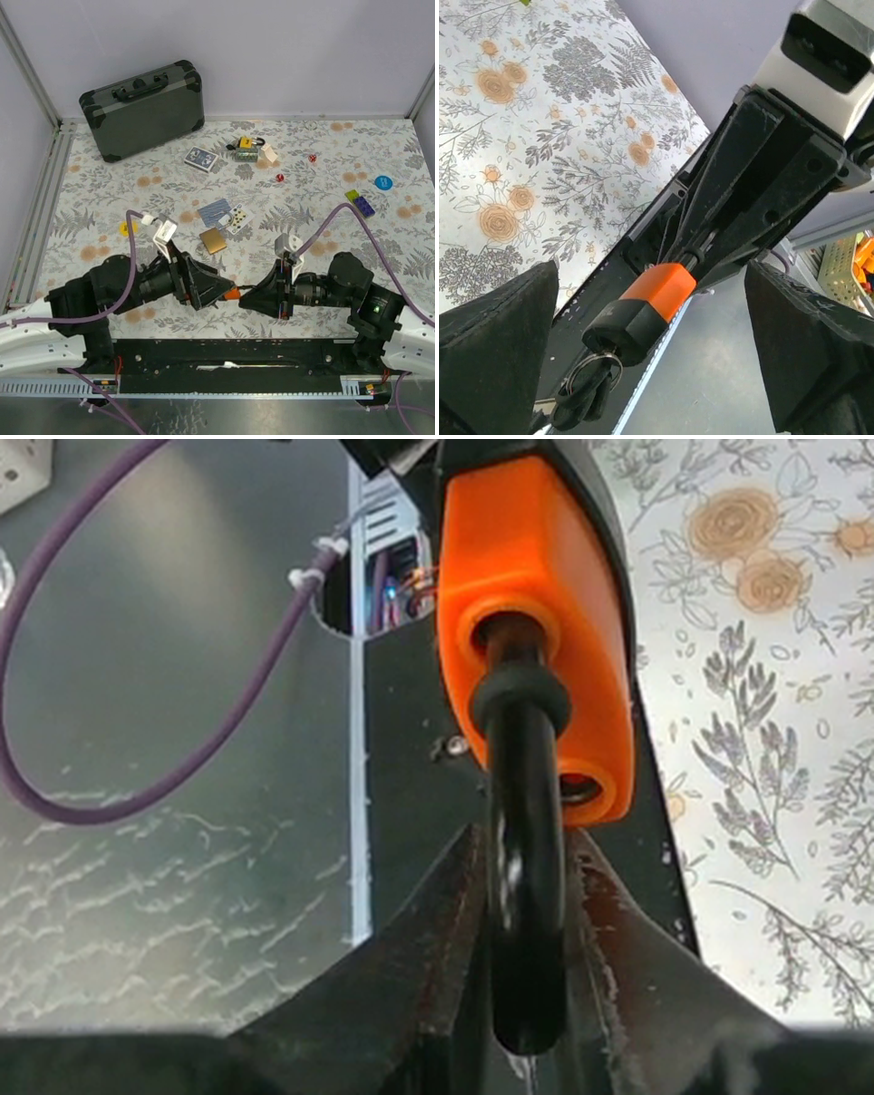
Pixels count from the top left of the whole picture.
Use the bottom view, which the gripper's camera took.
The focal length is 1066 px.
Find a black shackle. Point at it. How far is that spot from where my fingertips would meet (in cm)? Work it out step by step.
Where the fingertips would meet: at (522, 847), depth ≈ 14.9 cm
Black shackle: at (526, 776), depth ≈ 10.8 cm
Ahead = object depth - fingertip depth = 10.8 - 14.9 = -4.1 cm
Right of the fingertips ≈ 0.1 cm
Down from the fingertips ≈ -1.2 cm
Total distance = sqrt(ahead^2 + right^2 + down^2) = sqrt((-4.1)^2 + 0.1^2 + (-1.2)^2) = 4.3 cm
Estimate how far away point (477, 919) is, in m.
0.107
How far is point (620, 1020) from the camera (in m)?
0.079
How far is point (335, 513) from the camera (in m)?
0.568
